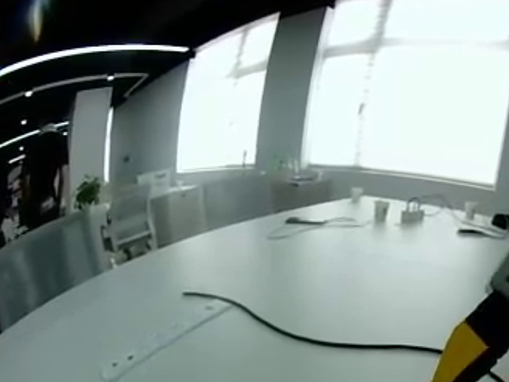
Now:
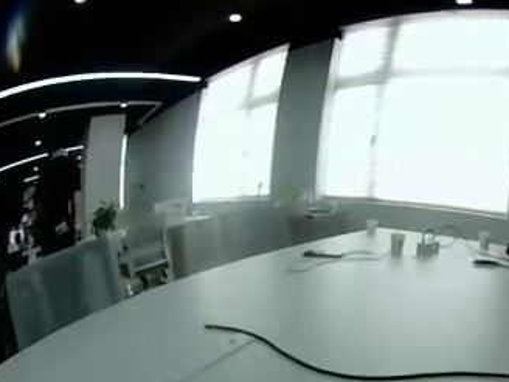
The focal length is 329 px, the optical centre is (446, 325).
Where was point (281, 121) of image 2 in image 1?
[269, 90]
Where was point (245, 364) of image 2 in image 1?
[222, 331]
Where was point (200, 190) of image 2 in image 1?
[185, 160]
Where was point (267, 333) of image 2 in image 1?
[245, 299]
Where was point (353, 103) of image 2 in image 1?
[342, 72]
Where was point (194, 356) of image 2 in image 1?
[172, 325]
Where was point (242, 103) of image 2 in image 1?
[230, 72]
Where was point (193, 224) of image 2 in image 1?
[177, 194]
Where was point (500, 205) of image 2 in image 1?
[488, 177]
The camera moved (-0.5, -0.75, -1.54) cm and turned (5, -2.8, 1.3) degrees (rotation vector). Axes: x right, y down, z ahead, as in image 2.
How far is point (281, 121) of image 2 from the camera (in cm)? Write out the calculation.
In image 1: (269, 90)
Lens distortion: too large to triangulate
Depth ≈ 271.9 cm
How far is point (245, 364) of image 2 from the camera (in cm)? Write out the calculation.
In image 1: (222, 331)
Lens distortion: too large to triangulate
Depth ≈ 49.8 cm
